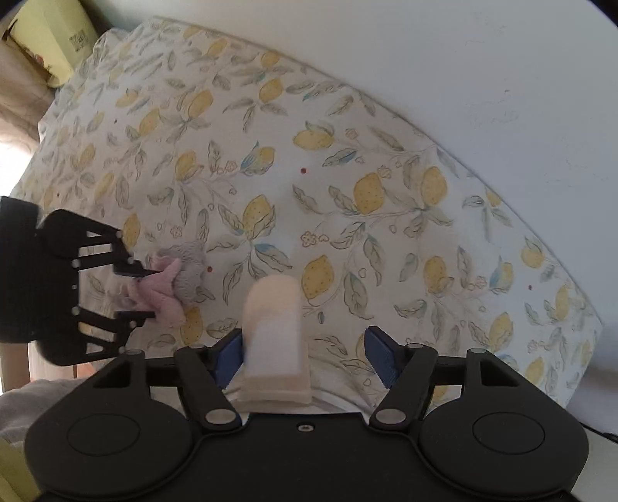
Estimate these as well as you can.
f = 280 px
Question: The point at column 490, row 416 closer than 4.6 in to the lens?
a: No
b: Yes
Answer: b

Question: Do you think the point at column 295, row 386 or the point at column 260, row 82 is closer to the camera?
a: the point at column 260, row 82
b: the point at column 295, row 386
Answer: b

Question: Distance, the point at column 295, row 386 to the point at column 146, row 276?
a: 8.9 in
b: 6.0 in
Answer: a

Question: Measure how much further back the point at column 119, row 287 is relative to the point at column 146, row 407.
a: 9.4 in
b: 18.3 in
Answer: a

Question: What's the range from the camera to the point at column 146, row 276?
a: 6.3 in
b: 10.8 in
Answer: b

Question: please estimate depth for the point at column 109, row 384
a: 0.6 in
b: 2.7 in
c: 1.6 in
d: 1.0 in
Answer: b

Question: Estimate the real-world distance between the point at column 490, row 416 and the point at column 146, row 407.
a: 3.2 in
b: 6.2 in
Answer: a

